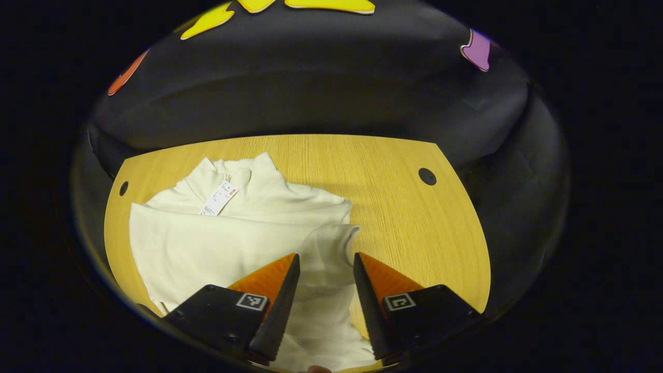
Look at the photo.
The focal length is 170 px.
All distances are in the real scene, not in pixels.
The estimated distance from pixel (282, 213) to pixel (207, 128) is 14.2 in.
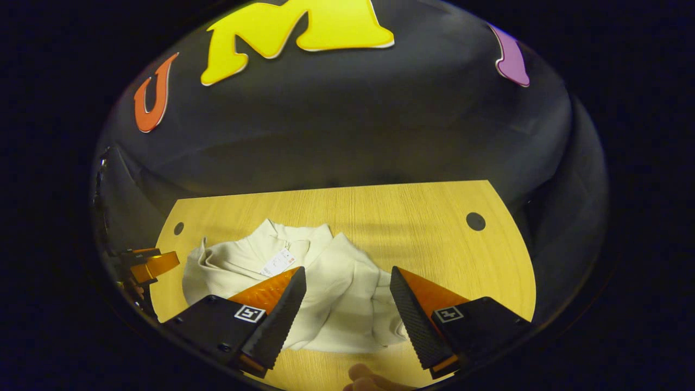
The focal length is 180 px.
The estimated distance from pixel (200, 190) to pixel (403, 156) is 25.2 in.
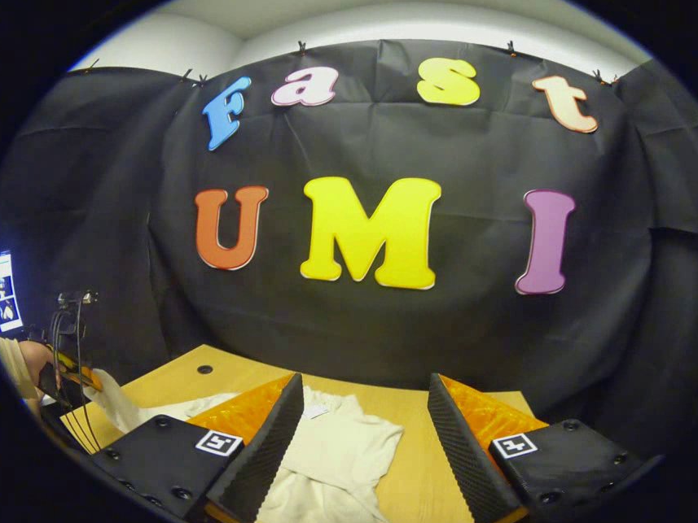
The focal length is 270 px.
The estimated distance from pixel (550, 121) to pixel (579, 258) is 19.2 in.
